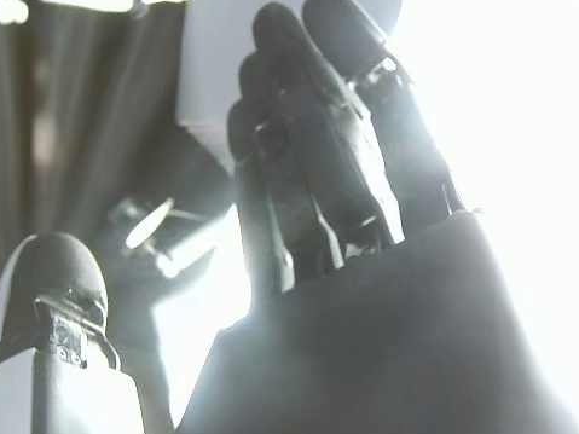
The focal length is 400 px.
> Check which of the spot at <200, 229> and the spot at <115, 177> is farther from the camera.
spot at <115, 177>
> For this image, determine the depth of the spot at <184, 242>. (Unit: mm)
536
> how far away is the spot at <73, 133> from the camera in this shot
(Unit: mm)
740
